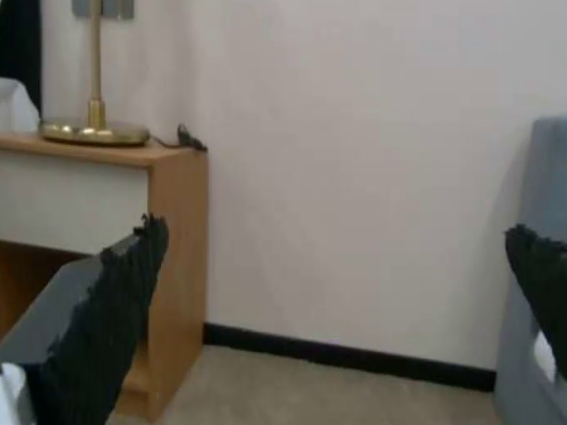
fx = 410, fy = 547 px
Depth estimate for the surface at column 104, row 226, please.
0.826m.
What's the 3D distance the surface at column 152, row 84 to the surface at column 424, row 332?
0.911m.
Looking at this photo, what's the depth of the surface at column 424, row 332?
1.087m.
What's the distance from my viewpoint to the surface at column 152, row 84?
1.128m.
Tell me the distance between the surface at column 279, row 243 and the surface at column 472, row 256.
0.518m.
Under 0.53m from the camera, the surface at column 279, row 243? (yes/no)
No.
What's the straight distance from the surface at column 242, row 138 over to the surface at column 104, row 226?
0.413m.
What's the z-distance of the surface at column 57, row 17 from the camera?
1.142m.
